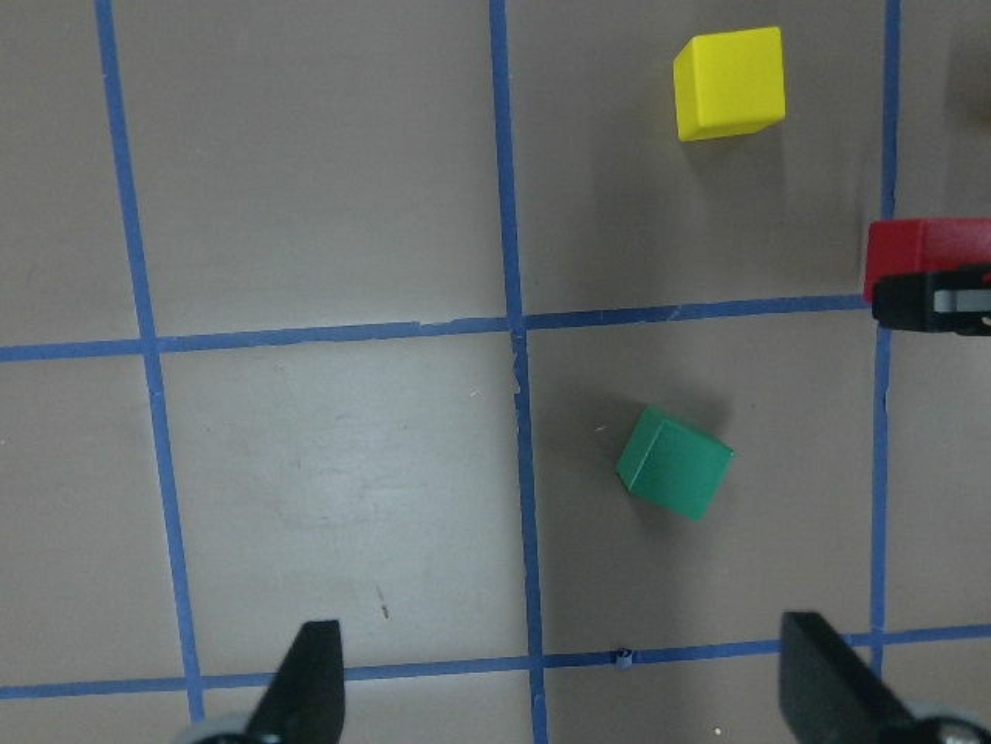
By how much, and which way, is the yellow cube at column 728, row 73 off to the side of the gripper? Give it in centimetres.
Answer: right by 11.6 cm
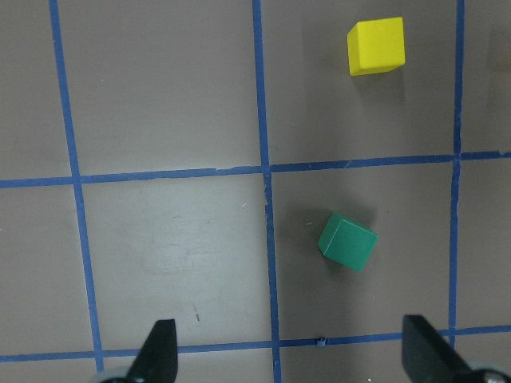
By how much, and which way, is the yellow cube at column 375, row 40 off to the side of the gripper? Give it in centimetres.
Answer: right by 11.6 cm
